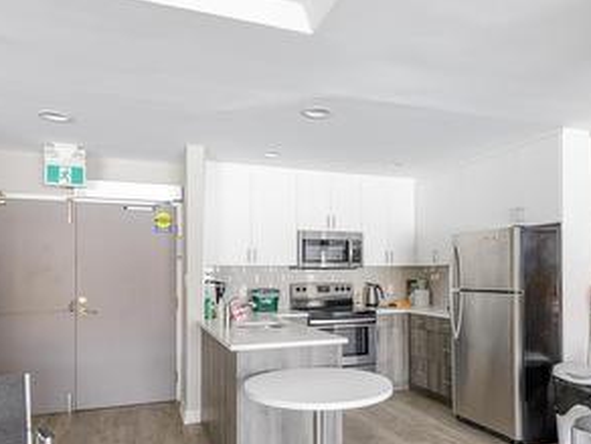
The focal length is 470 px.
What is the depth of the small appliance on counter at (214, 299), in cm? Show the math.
Opposite edges: (215, 278), (214, 318)
True size ~ 34.4 cm
Size in pixels = sqrt((215 - 214)**2 + (318 - 278)**2) = 40 px
Distance from the camera = focal length * true size / size in pixels = 470 * 34.4 / 40 = 404.2 cm
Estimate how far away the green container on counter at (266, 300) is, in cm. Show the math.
Opposite edges: (248, 300), (279, 300)
True size ~ 34.1 cm
Size in pixels = 279 - 248 = 31 px
Distance from the camera = focal length * true size / size in pixels = 470 * 34.1 / 31 = 517.0 cm
